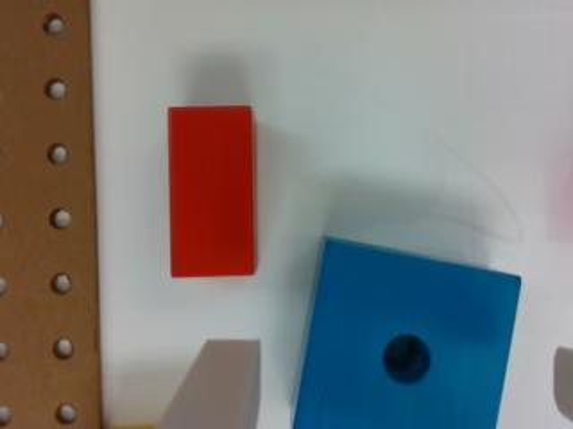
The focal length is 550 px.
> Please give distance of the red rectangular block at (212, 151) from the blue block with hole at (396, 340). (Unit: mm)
97
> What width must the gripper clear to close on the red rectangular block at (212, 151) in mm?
28
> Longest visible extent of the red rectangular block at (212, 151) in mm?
57
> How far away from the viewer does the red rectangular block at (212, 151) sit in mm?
185
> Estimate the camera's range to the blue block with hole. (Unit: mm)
205
